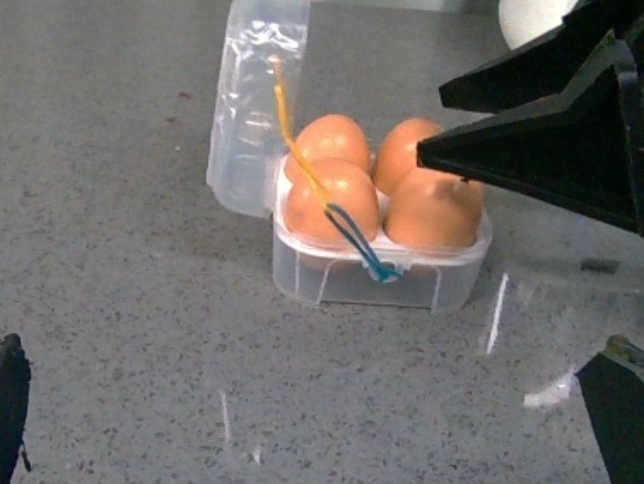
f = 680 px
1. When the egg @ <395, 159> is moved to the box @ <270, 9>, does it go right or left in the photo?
Left
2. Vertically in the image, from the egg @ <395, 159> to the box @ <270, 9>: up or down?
Up
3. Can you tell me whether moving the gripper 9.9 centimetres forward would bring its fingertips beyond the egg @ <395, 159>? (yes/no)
No
